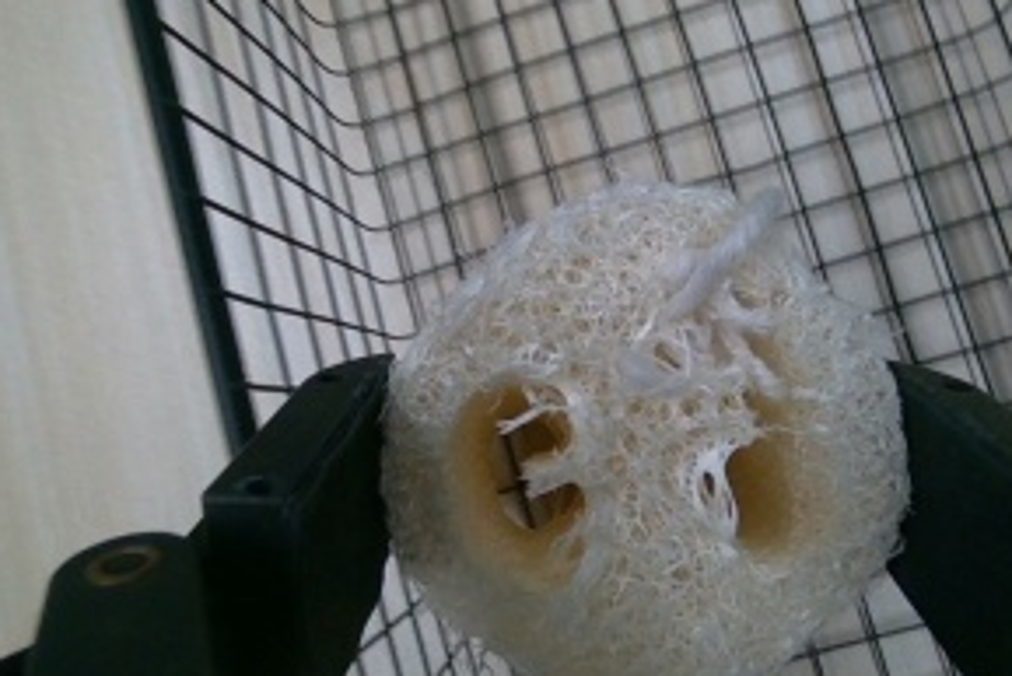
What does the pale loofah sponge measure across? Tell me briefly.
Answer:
Approximately 0.051m.
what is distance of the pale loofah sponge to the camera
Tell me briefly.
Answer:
It's about 0.072m away.
